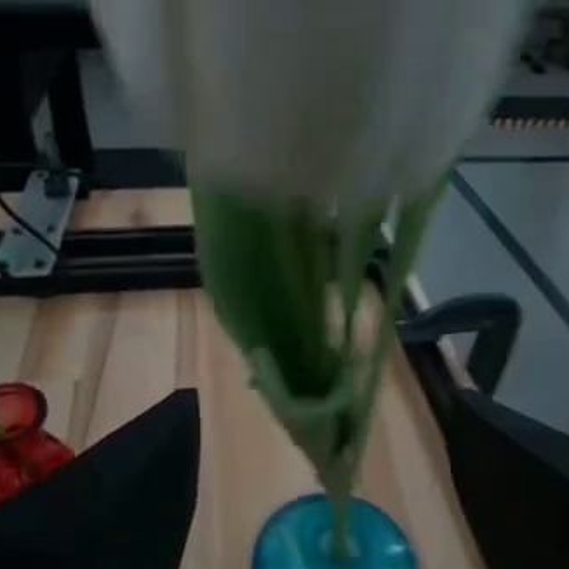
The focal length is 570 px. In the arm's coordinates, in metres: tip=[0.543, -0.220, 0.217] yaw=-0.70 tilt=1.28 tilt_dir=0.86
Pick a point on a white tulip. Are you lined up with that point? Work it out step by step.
White tulip: pixel (305, 105)
Going straight down, the gripper lands at: (329, 411)
Error right in the picture ≈ -0.009 m
Error up in the picture ≈ 0.003 m
Picture right, in the arm's axes = (cos(yaw), sin(yaw)) = (cos(-0.70), sin(-0.70)) = (0.765, -0.644)
Picture up, in the arm's axes = (-sin(yaw), cos(yaw)) = (0.644, 0.765)
Move = error right · picture right + error up · picture up = -0.009 · (0.765, -0.644) + 0.003 · (0.644, 0.765) = (-0.005, 0.008) m
Target = tip + move = (0.543, -0.220) + (-0.005, 0.008) = (0.538, -0.212) m
Length of the move = √((-0.005)² + 0.008²) = 0.009 m
Lined up (within 0.02 m)? 0.009 < 0.02, so yes
